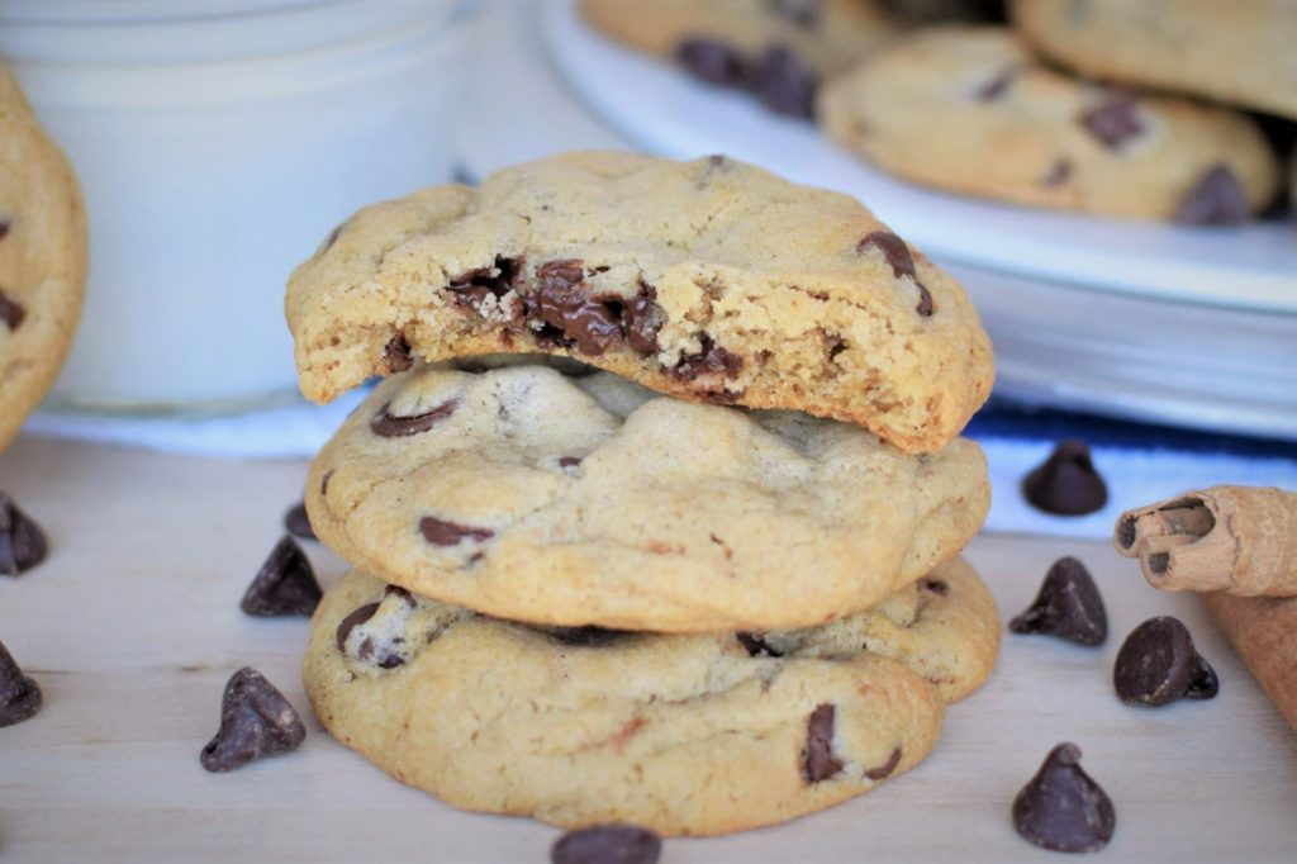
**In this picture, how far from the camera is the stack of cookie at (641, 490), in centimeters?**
23.1 centimeters.

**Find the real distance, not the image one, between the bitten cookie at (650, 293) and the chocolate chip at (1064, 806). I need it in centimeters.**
6.8 centimeters.

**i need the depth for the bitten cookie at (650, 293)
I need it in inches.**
9.5 inches.

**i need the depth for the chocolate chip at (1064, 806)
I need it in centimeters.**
22.7 centimeters.

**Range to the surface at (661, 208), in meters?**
0.255 meters.

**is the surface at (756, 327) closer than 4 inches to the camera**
No.

